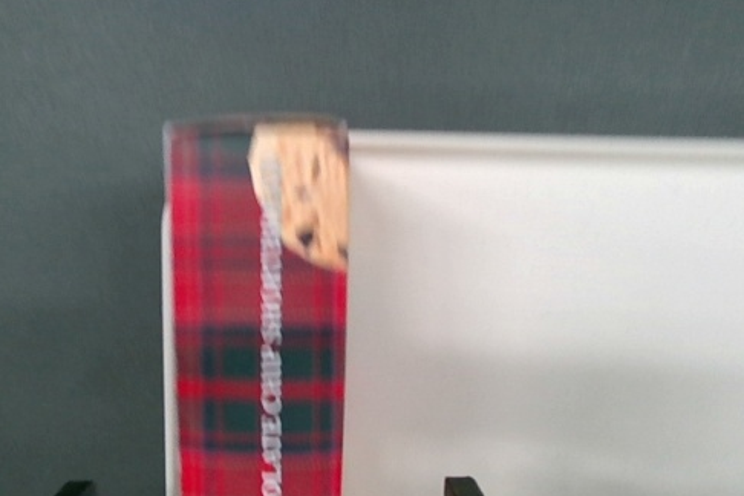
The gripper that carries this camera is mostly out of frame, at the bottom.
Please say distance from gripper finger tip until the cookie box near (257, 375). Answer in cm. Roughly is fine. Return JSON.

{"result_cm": 4}

